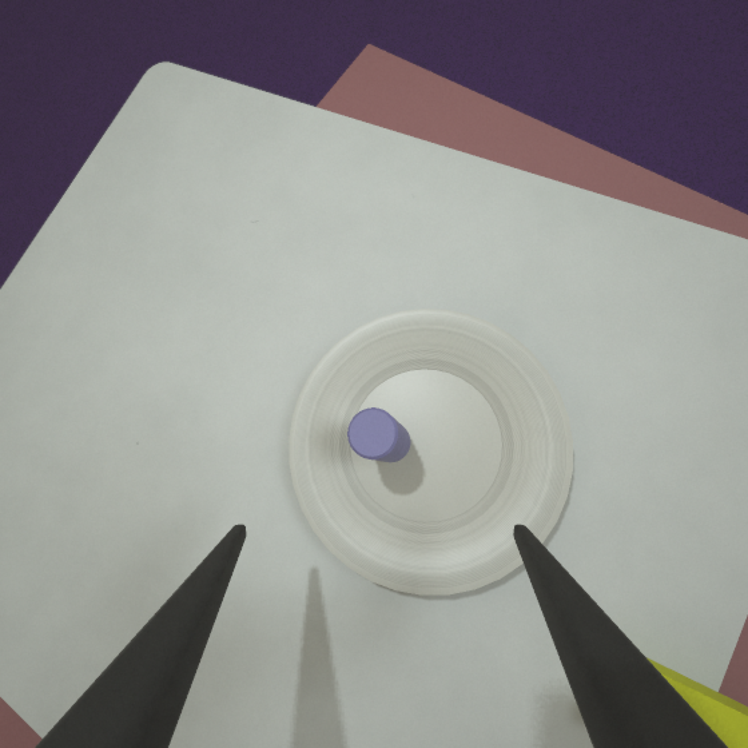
### Lateral offset, tool tip to the plate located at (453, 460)? I need it in centimetres. Tell me briefly.
Estimate: 4.0 centimeters right.

### Lateral offset, tool tip to pixel (160, 577)? I need it in centimetres. Tell me briefly.
Estimate: 12.8 centimeters left.

### Lateral offset, tool tip to pixel (456, 526)? I need it in centimetres. Tell me briefly.
Estimate: 4.0 centimeters right.

### Lateral offset, tool tip to pixel (628, 633)? I need it in centimetres. Tell me briefly.
Estimate: 11.8 centimeters right.

### How would the gripper need to translate, in its own coordinates, for its tips to touch the cylinder? I need it in centimetres. Tell me briefly.
Estimate: 0.0 centimeters left, 2.3 centimeters up and 3.2 centimeters forward.

### Distance the end effector must still advance to come level with the plate? I need it in centimetres. Tell me briefly.
It's 6.8 centimeters.

### fingertips to pixel (456, 526), forward component along the tool axis only? I need it in centimetres. Tell me briefly.
4.7 centimeters more.

